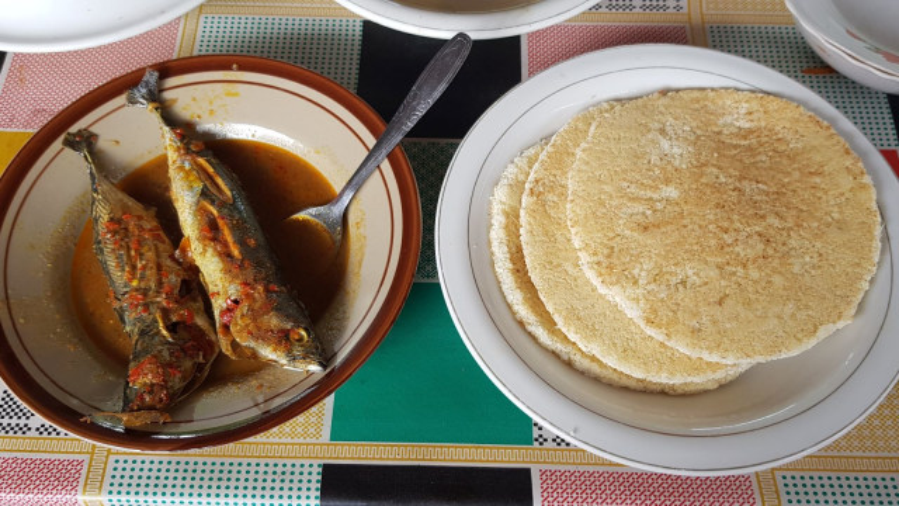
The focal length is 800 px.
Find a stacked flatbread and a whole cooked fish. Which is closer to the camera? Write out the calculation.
Stacked flatbread: pixel (684, 236), depth ≈ 39.9 cm
Whole cooked fish: pixel (231, 253), depth ≈ 46.7 cm
Depths: 39.9 < 46.7
Answer: stacked flatbread
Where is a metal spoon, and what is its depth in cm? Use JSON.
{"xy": [394, 130], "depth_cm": 45.8}
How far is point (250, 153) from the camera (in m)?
0.504
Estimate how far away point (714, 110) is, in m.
0.447
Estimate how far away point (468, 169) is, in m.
0.440
